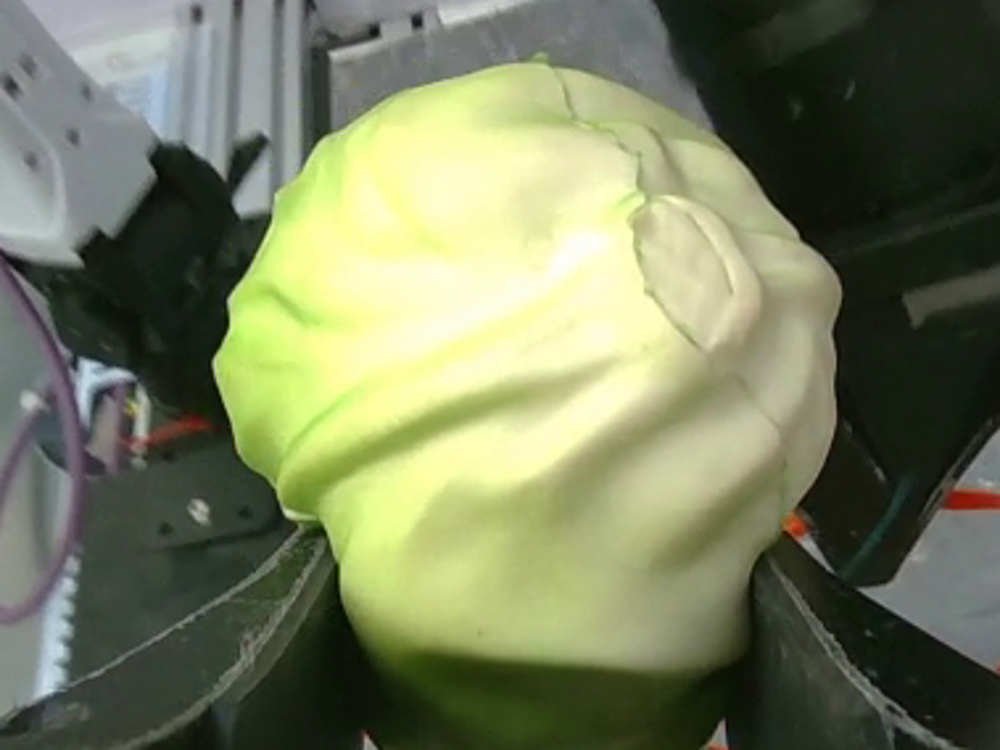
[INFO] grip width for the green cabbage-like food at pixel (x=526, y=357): 6.5 centimeters
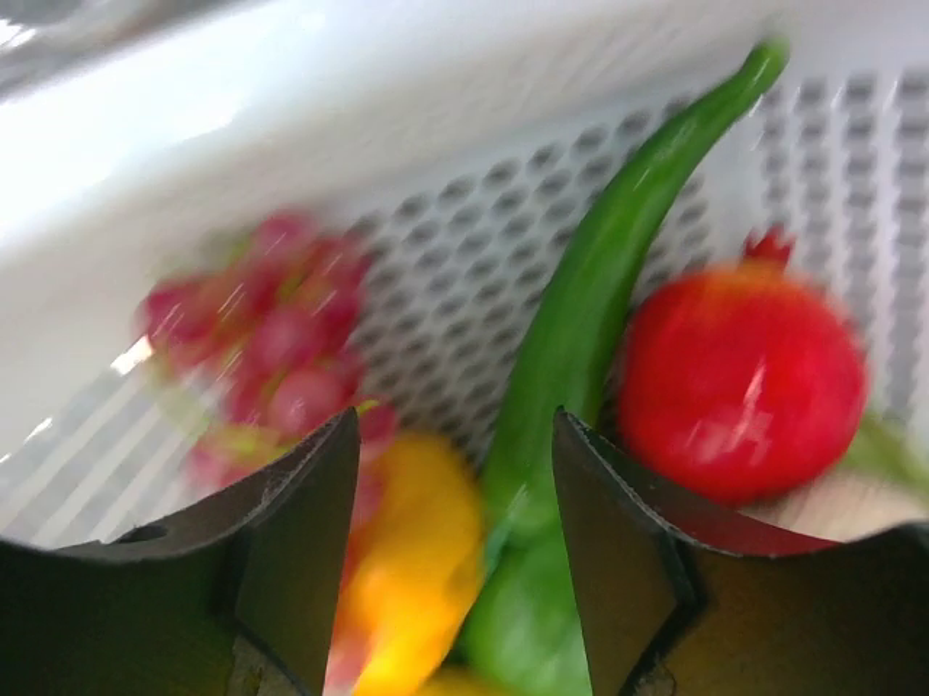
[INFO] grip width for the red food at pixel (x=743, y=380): 7.4 centimeters
